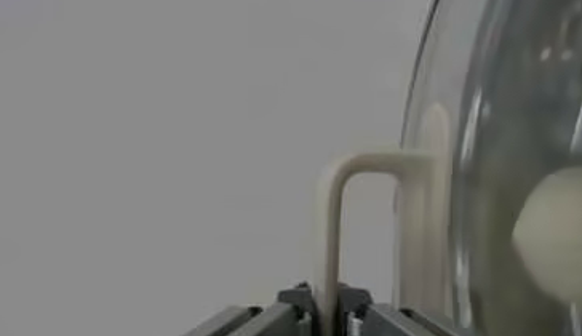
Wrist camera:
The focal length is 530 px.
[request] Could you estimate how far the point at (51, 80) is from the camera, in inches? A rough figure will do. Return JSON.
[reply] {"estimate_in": 21}
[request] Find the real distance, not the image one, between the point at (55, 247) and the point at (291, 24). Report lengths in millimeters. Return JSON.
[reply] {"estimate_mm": 328}
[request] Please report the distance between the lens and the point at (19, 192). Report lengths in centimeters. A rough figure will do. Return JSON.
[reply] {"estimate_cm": 54}
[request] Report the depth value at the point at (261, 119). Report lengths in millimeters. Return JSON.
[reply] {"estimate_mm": 523}
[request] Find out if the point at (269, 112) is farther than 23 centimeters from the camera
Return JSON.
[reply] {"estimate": true}
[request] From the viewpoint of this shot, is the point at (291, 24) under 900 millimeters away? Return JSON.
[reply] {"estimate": true}
